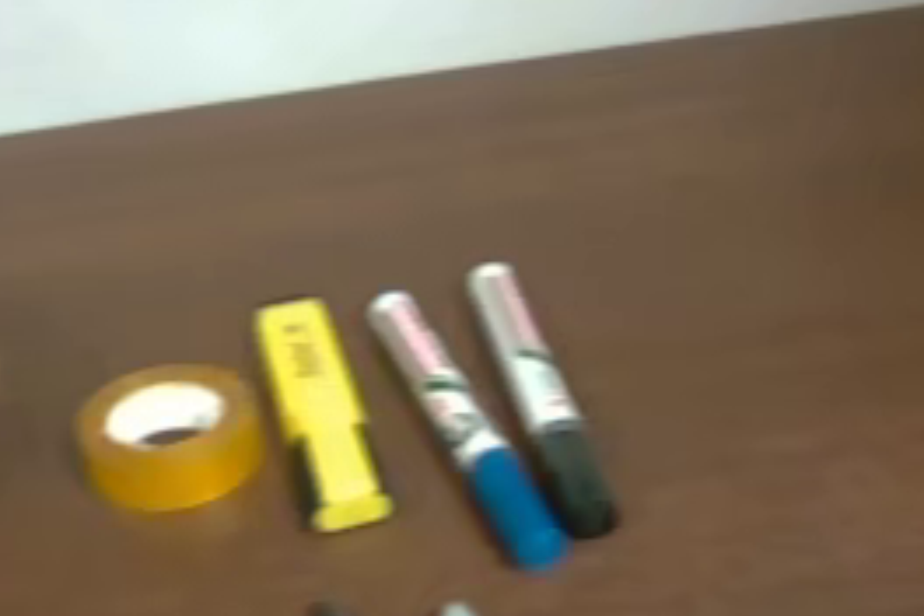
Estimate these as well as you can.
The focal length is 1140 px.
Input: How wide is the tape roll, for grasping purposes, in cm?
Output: 5.5cm
